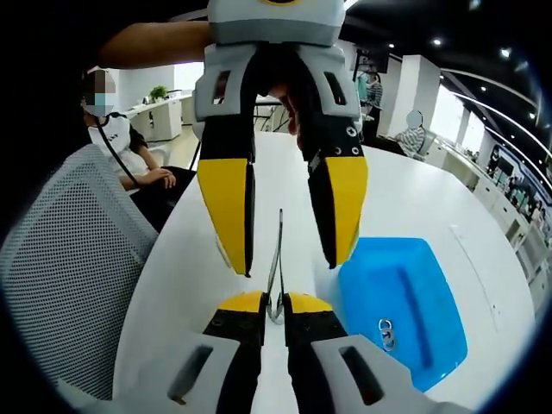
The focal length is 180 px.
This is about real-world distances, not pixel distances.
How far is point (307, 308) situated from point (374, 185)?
1.238ft

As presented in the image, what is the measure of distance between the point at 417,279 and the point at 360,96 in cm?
179.2

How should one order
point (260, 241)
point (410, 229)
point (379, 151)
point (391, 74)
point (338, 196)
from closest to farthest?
point (338, 196) < point (260, 241) < point (410, 229) < point (379, 151) < point (391, 74)

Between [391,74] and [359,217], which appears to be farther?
[391,74]

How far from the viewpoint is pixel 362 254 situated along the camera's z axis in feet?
0.586

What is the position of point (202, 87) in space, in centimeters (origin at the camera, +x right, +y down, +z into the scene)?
(-3.8, -6.2, 7.1)

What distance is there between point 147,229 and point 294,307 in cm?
21.7

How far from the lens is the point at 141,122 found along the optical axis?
7.922 feet

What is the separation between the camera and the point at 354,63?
4.113ft

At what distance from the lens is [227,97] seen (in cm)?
7.0

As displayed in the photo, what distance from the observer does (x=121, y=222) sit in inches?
6.40

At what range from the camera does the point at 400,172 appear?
1.545ft

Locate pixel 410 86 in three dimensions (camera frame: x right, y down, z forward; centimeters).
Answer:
(285.2, -266.9, 242.0)

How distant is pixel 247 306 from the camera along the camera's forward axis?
8.5cm

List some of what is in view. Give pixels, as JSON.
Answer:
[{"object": "thin silver metal tweezers", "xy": [278, 250]}]

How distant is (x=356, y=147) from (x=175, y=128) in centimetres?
352.4

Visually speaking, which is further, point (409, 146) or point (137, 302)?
point (409, 146)

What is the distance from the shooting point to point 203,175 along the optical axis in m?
0.069
